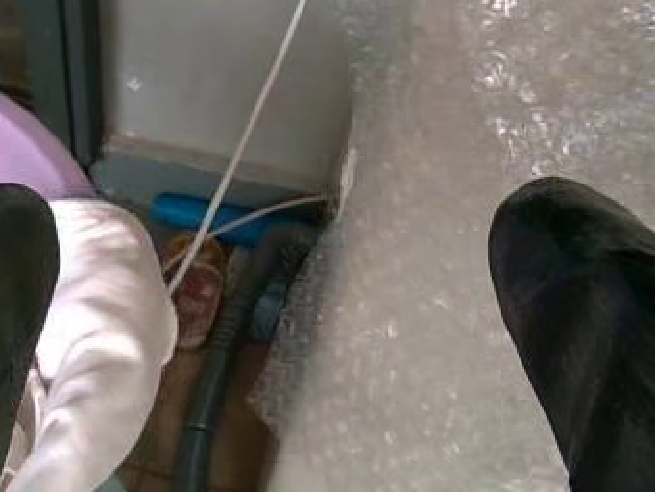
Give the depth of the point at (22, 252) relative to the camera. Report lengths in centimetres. Looks like 9.0 centimeters.
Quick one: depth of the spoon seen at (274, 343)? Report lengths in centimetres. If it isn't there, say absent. absent
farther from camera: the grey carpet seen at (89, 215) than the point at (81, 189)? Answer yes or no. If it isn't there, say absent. absent
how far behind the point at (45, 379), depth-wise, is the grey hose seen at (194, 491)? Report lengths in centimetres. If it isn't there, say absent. My estimate is 55.6 centimeters.
